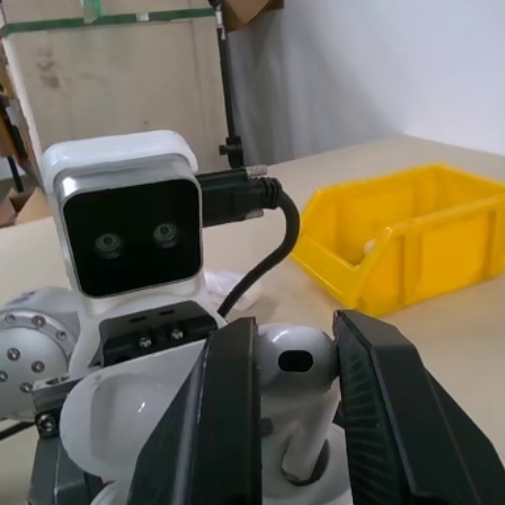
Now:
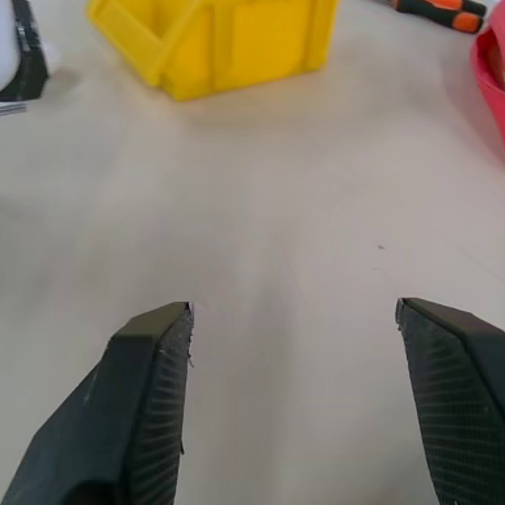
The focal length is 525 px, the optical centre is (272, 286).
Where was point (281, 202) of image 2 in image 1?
[498, 416]
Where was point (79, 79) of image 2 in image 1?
[277, 304]
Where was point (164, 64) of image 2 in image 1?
[361, 289]
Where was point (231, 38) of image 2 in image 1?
[419, 259]
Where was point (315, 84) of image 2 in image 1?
[499, 290]
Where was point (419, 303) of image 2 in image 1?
on the gripper
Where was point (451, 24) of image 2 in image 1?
out of view
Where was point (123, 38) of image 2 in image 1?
[319, 268]
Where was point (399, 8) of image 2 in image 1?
out of view
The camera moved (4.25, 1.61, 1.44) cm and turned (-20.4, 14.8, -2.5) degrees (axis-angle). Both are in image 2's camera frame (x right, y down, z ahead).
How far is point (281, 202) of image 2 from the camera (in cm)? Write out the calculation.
Same point in image 1: (498, 416)
Lens distortion: small
With the camera's turn undone = (498, 416) rotated by (20.4, -14.8, 2.5) degrees = (345, 229)
Shift in x = 345 − 281 = 64 px
Pixels from centre = 345 − 272 = 73 px
Depth = (focal length × move right − pixels from centre × move ahead) / shift = (525 × 4.25 − 73 × 1.44) / 64 = (2231.25 − 105.12) / 64 = 2126.13 / 64 = 33.2 cm
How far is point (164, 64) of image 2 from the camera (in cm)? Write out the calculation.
Same point in image 1: (361, 289)
Lens distortion: small
With the camera's turn undone = (361, 289) rotated by (20.4, -14.8, 2.5) degrees = (228, 95)
Shift in x = 228 − 164 = 64 px
Pixels from centre = 228 − 272 = -44 px
Depth = (focal length × move right − pixels from centre × move ahead) / shift = (525 × 4.25 − (-44) × 1.44) / 64 = (2231.25 − (-63.36)) / 64 = 2294.61 / 64 = 35.9 cm
